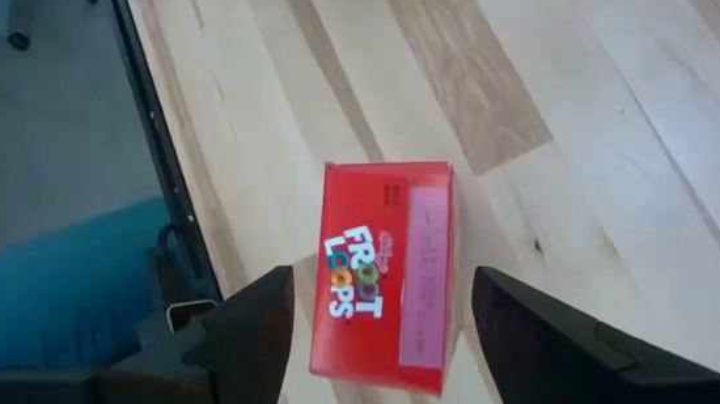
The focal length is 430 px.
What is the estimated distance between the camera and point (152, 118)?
1.097ft

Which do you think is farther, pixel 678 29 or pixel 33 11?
pixel 33 11

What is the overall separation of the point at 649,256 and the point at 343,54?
21.3 cm

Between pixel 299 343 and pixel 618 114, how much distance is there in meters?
0.226

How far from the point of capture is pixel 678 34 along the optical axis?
0.225 m

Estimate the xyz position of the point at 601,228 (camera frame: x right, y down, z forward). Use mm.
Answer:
(125, 14, 223)

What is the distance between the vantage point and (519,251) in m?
0.234

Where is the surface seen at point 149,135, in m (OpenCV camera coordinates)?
(-0.166, -0.053, 0.330)

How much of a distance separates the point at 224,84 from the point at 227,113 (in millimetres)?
23

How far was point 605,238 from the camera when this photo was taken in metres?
0.222

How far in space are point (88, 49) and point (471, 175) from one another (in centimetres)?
179.8

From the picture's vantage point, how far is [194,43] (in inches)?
12.96

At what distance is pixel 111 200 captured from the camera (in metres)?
1.438

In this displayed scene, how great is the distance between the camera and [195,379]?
5.3 centimetres

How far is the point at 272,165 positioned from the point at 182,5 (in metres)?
0.162

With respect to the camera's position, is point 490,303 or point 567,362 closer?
point 567,362

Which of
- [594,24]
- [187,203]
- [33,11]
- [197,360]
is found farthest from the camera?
[33,11]

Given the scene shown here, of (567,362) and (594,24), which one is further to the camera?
(594,24)

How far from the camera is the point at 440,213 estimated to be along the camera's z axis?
0.132m

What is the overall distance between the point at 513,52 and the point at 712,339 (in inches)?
6.96

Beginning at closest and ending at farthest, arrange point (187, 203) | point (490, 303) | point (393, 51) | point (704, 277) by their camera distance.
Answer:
point (490, 303)
point (704, 277)
point (393, 51)
point (187, 203)

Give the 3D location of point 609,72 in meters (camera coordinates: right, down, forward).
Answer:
(0.134, -0.070, 0.233)

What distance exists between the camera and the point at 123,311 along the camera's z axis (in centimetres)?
45.0
